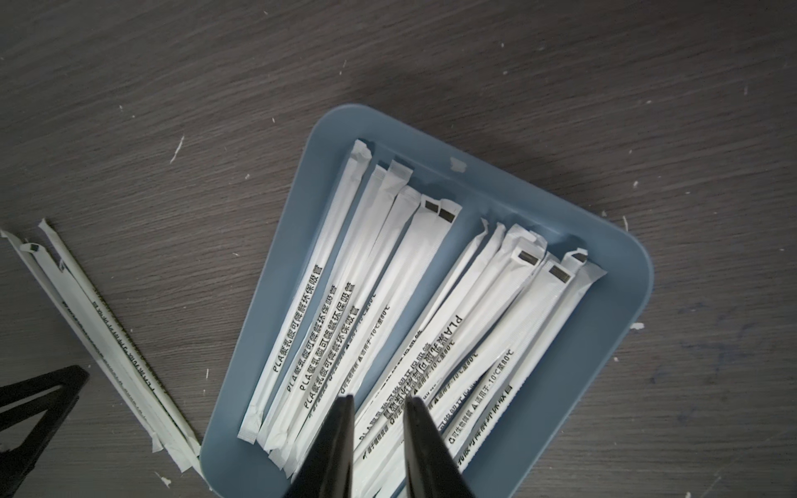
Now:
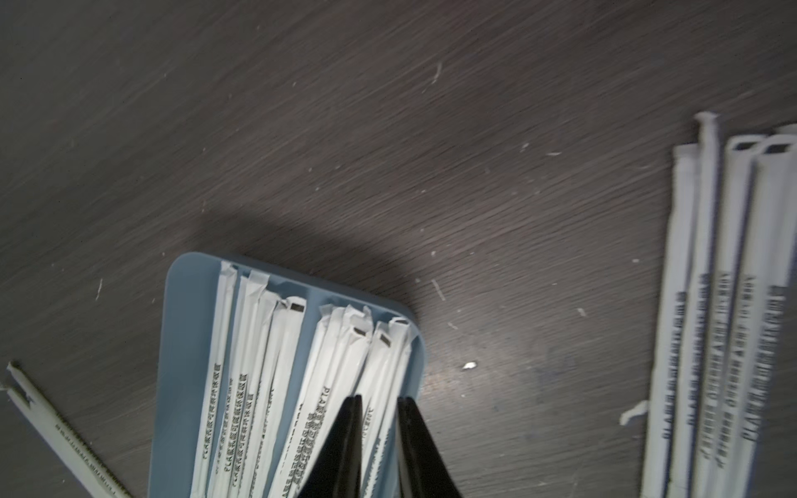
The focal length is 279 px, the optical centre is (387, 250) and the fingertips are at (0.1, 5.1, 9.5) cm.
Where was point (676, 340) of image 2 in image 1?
out of view
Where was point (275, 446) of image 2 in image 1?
[369, 373]
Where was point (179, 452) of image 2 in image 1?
[252, 361]
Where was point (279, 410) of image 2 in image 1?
[386, 333]
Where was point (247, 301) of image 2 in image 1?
[379, 196]
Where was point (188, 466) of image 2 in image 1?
[254, 376]
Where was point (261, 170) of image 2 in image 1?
[434, 33]
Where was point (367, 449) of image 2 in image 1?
[491, 395]
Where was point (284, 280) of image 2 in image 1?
[438, 178]
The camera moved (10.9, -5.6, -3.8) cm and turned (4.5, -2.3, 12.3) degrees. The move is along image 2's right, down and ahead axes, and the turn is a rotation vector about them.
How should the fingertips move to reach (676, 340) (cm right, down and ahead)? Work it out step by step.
In image 1: out of view, so can't triangulate
Estimated depth ≈ 17.2 cm
Right of the camera ≈ 17.9 cm
Down from the camera ≈ 5.2 cm
From the fingertips = (right, down, depth) - fingertips = (17.9, 5.2, 17.2) - (0.1, 5.1, 9.5) = (17.8, 0.1, 7.7) cm
If I closed now, would that point be between the fingertips? no
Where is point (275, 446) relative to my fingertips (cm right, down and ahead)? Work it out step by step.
In image 1: (369, 373)
Lens distortion: small
With the camera's turn undone = (369, 373) rotated by (-4.5, 2.3, -12.3) degrees = (410, 400)
Shift in x = 410 - 275 = 135 px
Pixels from centre = 410 - 387 = 23 px
Depth = (focal length × move right - pixels from centre × move ahead) / shift = (279 × 10.9 - 23 × (-3.8)) / 135 = (3041.1 - (-87.4)) / 135 = 3128.5 / 135 = 23.2 cm
Right of the camera ≈ -9.3 cm
Down from the camera ≈ 15.2 cm
From the fingertips = (right, down, depth) - fingertips = (-9.3, 15.2, 23.2) - (0.1, 5.1, 9.5) = (-9.4, 10.1, 13.7) cm
If I closed now, would that point be between the fingertips? no
